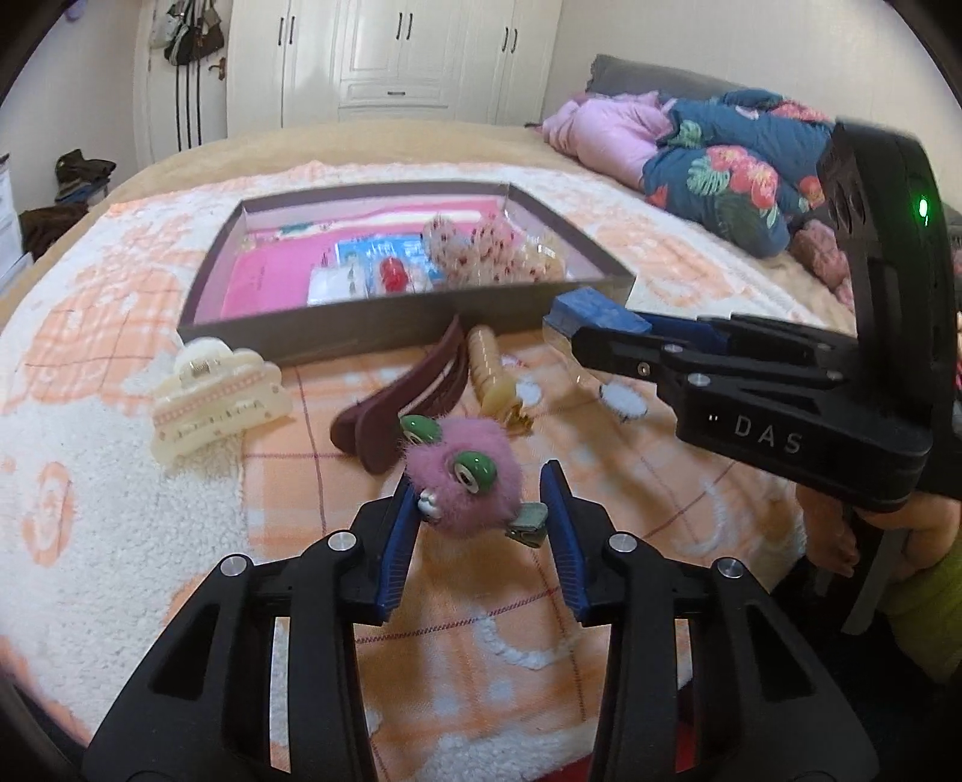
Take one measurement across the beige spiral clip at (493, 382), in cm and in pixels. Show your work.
Physical size ≈ 1.9 cm
Edges: (475, 390), (511, 375)
Size in the image = √((511 − 475)² + (390 − 375)²) = 39 px
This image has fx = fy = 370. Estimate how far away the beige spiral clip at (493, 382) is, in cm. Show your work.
Depth = focal length × physical size ÷ size in the image = 370 × 1.9 ÷ 39 = 18.0 cm
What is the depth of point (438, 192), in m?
0.364
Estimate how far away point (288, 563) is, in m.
0.071
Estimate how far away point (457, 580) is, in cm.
11.9
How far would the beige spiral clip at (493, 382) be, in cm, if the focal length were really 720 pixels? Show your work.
Depth = focal length × physical size ÷ size in the image = 720 × 1.9 ÷ 39 = 35.1 cm
